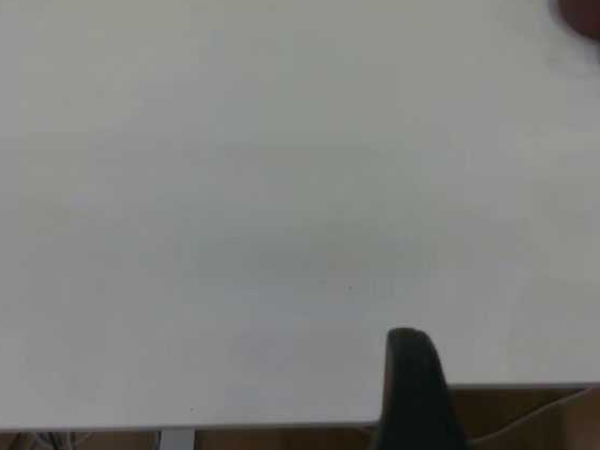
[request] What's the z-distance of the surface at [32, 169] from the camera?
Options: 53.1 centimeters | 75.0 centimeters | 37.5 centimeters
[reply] 53.1 centimeters
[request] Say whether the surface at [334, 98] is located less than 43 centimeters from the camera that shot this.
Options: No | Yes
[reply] No
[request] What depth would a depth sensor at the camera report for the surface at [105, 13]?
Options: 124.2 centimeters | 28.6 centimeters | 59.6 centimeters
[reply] 59.6 centimeters
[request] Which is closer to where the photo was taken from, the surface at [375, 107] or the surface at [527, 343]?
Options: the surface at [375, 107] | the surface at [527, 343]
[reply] the surface at [527, 343]
